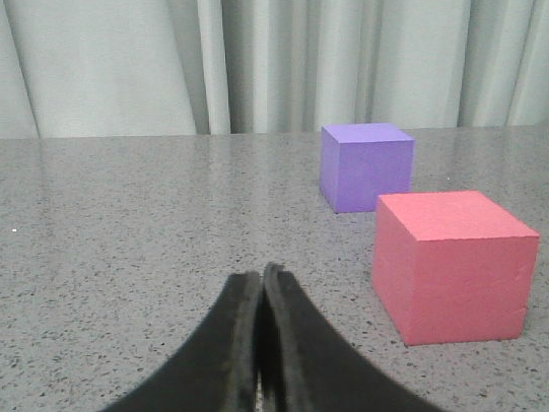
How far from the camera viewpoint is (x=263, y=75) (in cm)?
64.2

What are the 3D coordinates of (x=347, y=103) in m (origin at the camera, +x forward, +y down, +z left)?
(0.664, -0.138, -0.098)

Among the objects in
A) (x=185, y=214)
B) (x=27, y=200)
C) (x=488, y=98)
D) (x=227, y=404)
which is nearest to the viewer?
(x=227, y=404)

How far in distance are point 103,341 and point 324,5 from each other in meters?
0.511

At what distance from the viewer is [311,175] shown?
49.7 centimetres

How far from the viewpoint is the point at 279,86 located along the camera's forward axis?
26.08 inches

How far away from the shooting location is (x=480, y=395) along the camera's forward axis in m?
0.226

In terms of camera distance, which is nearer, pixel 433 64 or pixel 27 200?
pixel 27 200

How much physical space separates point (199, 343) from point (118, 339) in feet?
0.628

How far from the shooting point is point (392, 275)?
0.271 metres

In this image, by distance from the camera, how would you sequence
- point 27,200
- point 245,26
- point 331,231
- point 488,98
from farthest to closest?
point 488,98 → point 245,26 → point 27,200 → point 331,231

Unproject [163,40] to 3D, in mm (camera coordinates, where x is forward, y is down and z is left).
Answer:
(601, -203, 135)

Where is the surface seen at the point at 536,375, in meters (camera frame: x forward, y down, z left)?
(0.237, 0.078, -0.120)

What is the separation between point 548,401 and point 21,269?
11.92 inches

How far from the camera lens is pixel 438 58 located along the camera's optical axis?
64.8 cm

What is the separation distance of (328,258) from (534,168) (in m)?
0.298

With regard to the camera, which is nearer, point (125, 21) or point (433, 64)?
point (125, 21)

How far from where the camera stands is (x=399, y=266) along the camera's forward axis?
0.258 meters

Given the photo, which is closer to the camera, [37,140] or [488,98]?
[37,140]

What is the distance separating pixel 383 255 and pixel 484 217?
56 mm

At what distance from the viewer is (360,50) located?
654mm

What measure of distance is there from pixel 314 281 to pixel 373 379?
0.239 metres

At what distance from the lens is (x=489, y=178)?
49.0cm
